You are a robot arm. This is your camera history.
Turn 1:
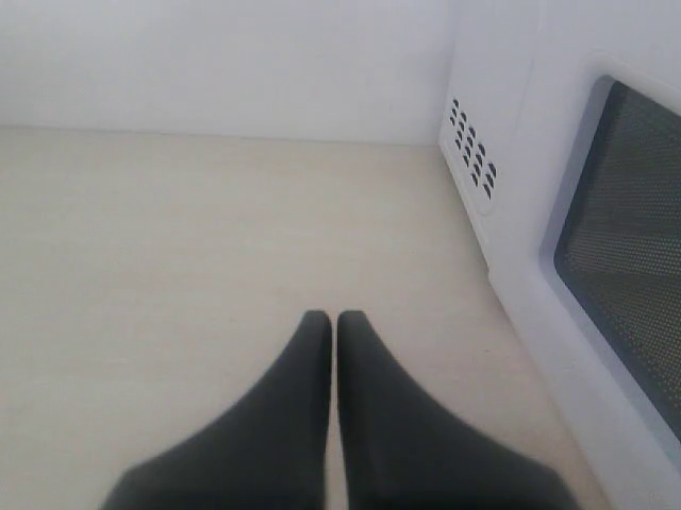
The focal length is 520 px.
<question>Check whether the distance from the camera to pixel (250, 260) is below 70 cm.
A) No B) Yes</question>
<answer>B</answer>
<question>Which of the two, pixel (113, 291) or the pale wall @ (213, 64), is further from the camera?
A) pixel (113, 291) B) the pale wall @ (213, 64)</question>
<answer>B</answer>
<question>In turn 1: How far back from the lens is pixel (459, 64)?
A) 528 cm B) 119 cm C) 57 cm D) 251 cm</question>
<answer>C</answer>
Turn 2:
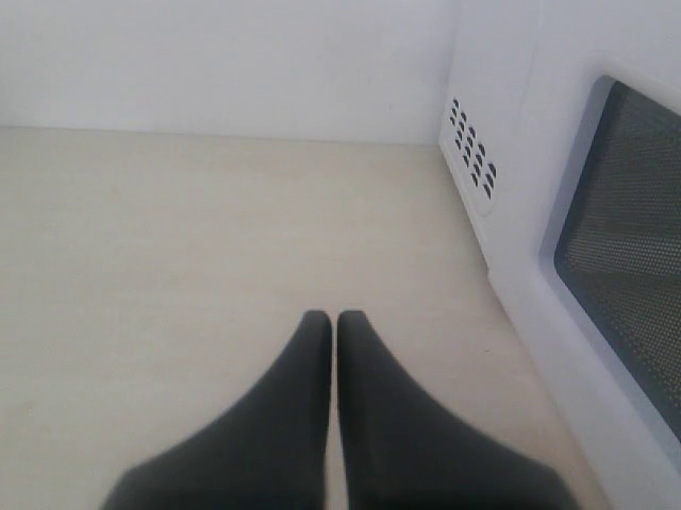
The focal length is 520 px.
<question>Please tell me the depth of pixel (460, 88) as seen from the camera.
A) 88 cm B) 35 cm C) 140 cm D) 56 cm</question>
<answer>D</answer>
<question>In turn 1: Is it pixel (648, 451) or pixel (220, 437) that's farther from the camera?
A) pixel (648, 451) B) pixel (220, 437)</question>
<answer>A</answer>
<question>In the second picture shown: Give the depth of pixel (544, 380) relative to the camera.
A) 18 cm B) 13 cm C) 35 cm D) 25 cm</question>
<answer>C</answer>
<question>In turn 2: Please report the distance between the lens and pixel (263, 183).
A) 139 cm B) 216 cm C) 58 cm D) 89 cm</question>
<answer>C</answer>
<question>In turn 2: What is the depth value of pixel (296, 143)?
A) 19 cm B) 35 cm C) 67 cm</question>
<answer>C</answer>
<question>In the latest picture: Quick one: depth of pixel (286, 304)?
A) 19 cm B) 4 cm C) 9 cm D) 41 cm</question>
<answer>D</answer>
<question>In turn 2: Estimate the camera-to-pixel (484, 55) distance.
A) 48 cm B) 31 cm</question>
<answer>A</answer>
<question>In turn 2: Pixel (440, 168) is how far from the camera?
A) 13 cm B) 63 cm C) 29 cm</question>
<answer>B</answer>
